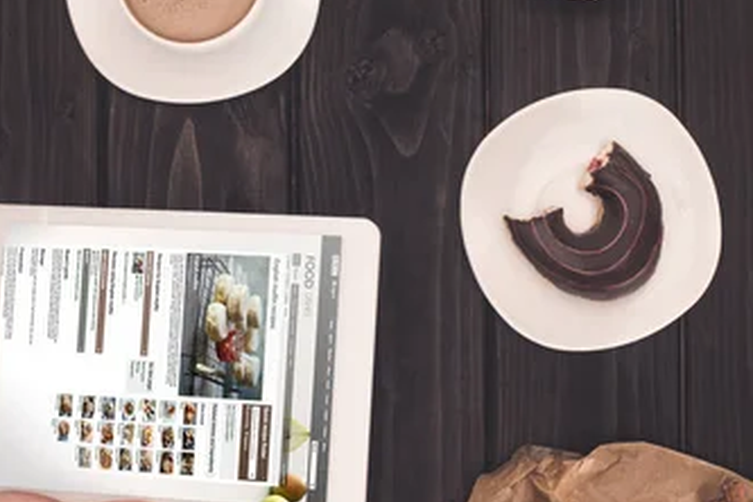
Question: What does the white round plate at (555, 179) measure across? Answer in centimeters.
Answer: about 14.6 centimeters

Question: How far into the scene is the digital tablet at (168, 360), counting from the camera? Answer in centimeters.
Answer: about 112.0 centimeters

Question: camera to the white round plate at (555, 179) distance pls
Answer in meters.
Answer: about 1.095 meters

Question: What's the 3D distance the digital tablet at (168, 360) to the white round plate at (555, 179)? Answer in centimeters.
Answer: about 24.4 centimeters

